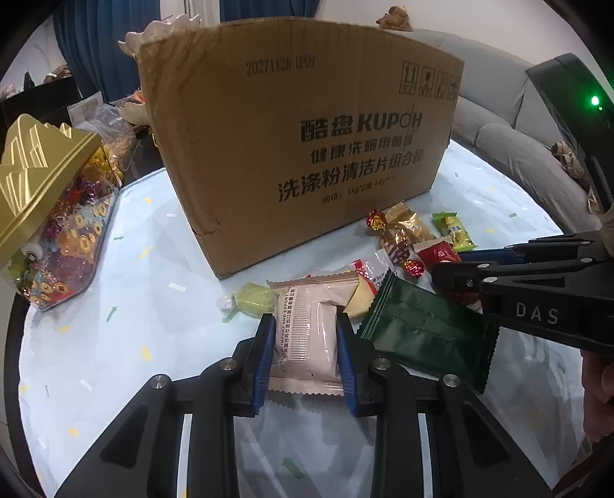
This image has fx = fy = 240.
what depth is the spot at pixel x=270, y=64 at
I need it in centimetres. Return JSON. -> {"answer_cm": 7.3}
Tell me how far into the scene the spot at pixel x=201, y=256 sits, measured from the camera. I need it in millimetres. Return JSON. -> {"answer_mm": 172}
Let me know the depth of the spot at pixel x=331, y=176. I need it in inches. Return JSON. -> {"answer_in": 5.5}
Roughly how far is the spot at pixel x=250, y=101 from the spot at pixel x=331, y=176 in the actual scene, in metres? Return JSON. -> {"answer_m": 0.072}
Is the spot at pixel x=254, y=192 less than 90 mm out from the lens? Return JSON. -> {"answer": false}
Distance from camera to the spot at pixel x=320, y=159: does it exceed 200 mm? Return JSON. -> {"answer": false}
